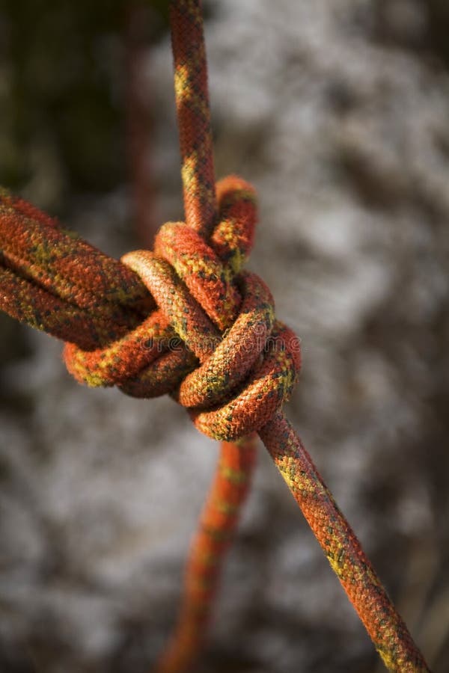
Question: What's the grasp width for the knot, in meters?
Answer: Somewhere near 0.067 meters.

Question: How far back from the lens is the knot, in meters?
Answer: Its depth is about 0.258 meters.

